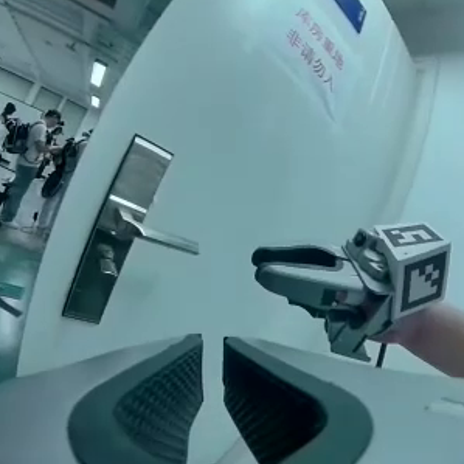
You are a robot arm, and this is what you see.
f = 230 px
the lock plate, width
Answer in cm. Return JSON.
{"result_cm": 6.6}
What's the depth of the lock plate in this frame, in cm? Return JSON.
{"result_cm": 34.8}
